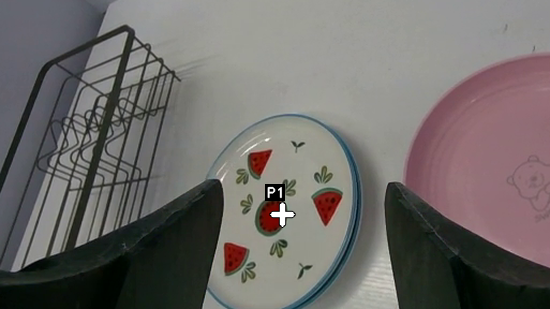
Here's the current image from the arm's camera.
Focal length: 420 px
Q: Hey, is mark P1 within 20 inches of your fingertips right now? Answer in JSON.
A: {"answer": true}
